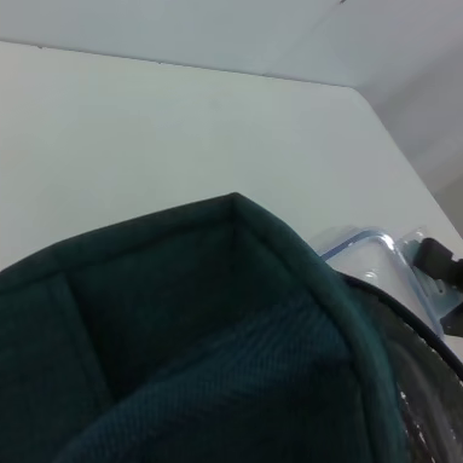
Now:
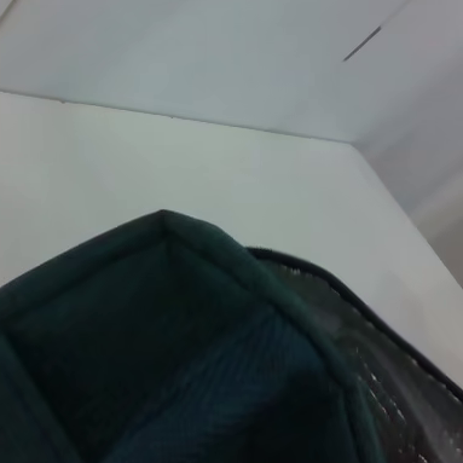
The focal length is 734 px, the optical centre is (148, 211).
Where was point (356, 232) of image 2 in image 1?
[348, 180]
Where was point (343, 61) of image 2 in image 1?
[339, 4]
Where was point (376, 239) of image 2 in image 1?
[370, 187]
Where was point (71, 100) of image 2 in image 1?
[50, 46]
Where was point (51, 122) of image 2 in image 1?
[27, 68]
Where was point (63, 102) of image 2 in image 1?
[41, 47]
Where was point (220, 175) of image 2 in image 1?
[206, 122]
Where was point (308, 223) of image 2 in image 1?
[298, 170]
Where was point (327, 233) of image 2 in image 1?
[316, 181]
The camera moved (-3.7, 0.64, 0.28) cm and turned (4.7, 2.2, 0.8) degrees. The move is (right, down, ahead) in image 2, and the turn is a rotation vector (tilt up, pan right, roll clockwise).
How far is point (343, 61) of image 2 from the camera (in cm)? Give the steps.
Match in image 1: (339, 4)
Lens distortion: small
With the camera's turn undone = (339, 4) rotated by (-4.7, -2.2, -0.8) degrees = (303, 67)
Shift in x = 303 - 343 = -40 px
Pixels from centre = 303 - 148 = 155 px
Depth = (focal length * move right - pixels from centre * move ahead) / shift = (734 * (-3.7) - 155 * 0.28) / (-40) = (-2715.8 - 43.4) / (-40) = -2759.2 / (-40) = 69.0 cm
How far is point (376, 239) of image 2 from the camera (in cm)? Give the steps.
Match in image 1: (370, 187)
Lens distortion: small
With the camera's turn undone = (370, 187) rotated by (-4.7, -2.2, -0.8) degrees = (340, 244)
Shift in x = 340 - 376 = -36 px
Pixels from centre = 340 - 148 = 192 px
Depth = (focal length * move right - pixels from centre * move ahead) / shift = (734 * (-3.7) - 192 * 0.28) / (-36) = (-2715.8 - 53.76) / (-36) = -2769.56 / (-36) = 76.9 cm
